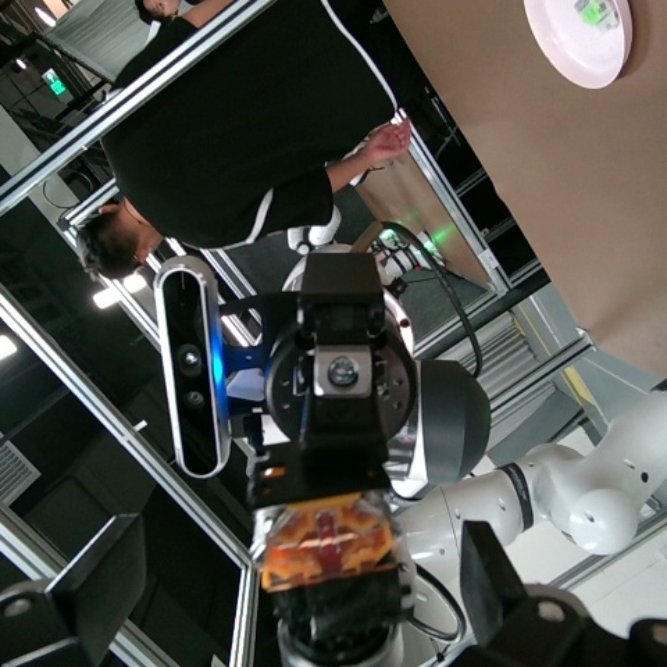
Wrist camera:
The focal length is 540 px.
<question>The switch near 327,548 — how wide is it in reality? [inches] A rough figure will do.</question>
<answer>Around 1 in</answer>
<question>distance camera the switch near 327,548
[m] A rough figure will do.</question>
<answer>Around 0.20 m</answer>
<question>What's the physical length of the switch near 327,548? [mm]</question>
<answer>Around 49 mm</answer>
